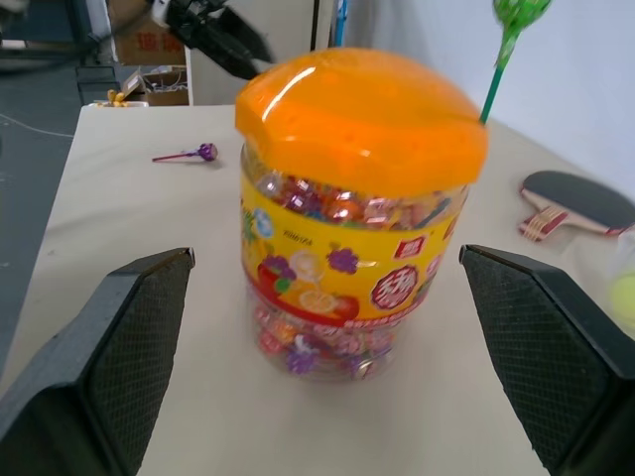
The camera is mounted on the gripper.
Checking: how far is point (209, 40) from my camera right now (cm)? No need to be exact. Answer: ~35cm
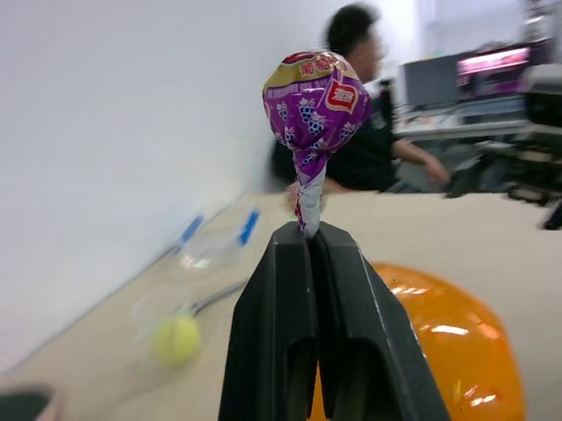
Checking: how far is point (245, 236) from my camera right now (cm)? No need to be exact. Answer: ~70cm
